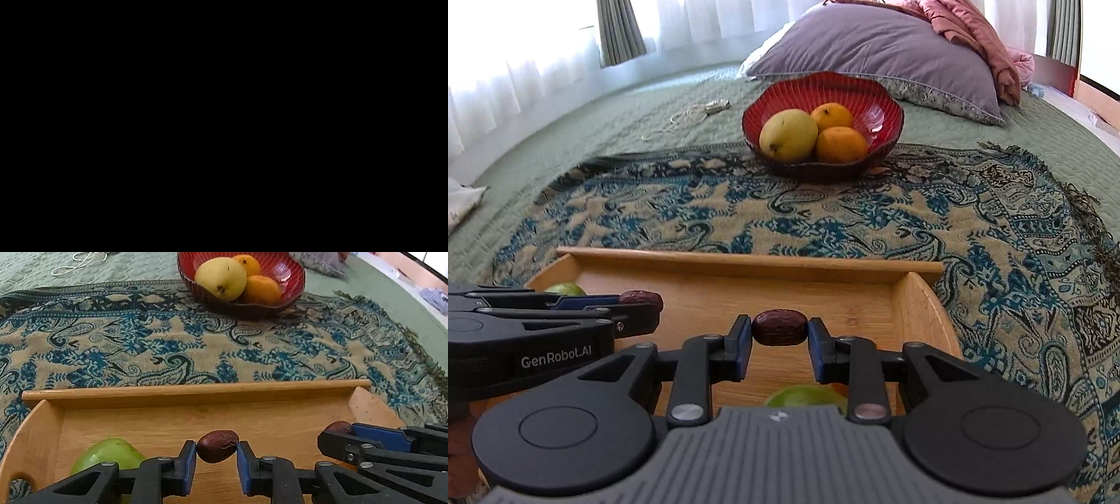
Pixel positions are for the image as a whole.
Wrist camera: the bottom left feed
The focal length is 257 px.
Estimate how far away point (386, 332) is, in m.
0.444
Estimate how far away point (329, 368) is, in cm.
31.4
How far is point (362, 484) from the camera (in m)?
0.075
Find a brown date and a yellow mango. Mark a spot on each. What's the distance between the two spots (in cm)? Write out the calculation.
Brown date: pixel (217, 450), depth ≈ 15.1 cm
Yellow mango: pixel (221, 278), depth ≈ 33.8 cm
Gap across the image ≈ 18.8 cm
Depth gap = 33.8 − 15.1 = 18.7 cm
Distance = √(gap across the image² + depth gap²) = √(18.8² + 18.7²) = 26.5 cm
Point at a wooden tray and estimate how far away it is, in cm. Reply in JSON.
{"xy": [191, 389], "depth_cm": 22.4}
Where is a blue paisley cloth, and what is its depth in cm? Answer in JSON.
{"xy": [137, 343], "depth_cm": 28.5}
